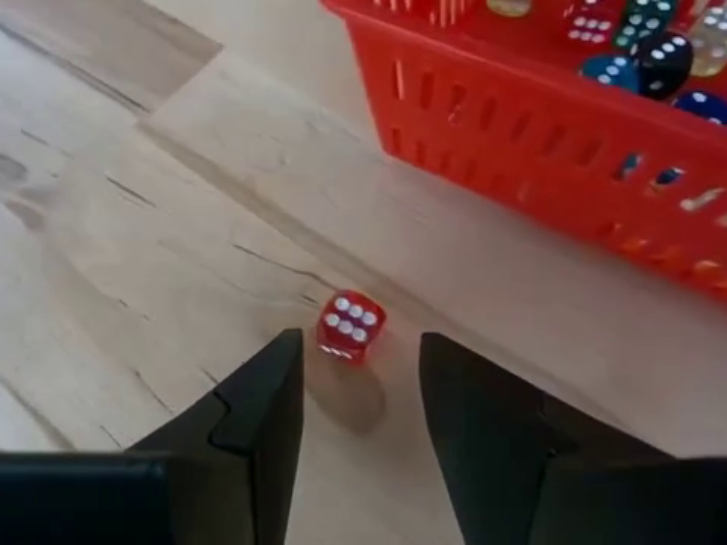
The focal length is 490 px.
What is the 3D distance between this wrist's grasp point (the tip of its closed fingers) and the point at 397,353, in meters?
0.017

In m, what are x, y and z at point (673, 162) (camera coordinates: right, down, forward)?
(0.055, -0.020, 0.092)

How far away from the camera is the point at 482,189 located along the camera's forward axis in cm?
13.6

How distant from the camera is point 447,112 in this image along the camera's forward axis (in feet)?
0.365

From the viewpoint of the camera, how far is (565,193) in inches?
4.69

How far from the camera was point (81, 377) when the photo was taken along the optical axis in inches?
4.73

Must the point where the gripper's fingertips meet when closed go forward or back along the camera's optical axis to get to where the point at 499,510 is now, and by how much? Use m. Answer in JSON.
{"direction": "back", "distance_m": 0.037}

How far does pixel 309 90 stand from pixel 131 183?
6.5cm

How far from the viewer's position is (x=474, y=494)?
81mm

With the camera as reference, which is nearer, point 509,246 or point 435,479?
point 435,479

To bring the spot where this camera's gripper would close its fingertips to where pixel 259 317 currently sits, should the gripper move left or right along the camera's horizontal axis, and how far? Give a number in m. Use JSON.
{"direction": "left", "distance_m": 0.028}

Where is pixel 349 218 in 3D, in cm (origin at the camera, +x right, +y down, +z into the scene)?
(-0.4, -1.5, 14.1)

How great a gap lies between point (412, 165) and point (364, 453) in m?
0.083

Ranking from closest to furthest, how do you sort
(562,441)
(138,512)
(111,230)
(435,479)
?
(138,512)
(562,441)
(435,479)
(111,230)

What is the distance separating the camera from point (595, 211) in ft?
0.394

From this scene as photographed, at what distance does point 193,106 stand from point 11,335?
8.8cm

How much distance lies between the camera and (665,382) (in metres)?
0.123

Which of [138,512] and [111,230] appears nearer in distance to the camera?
[138,512]

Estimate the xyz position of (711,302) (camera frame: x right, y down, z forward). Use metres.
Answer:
(0.088, 0.008, 0.132)

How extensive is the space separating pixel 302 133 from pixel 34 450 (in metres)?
0.114

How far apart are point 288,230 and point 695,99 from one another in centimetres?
11.5

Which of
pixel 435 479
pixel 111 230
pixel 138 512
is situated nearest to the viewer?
pixel 138 512

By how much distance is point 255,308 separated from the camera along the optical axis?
0.423ft

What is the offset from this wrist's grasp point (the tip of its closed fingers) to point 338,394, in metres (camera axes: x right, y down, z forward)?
(-0.006, 0.010, 0.010)

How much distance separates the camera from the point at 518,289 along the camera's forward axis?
13.2 centimetres

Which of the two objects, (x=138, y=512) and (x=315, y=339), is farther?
(x=315, y=339)
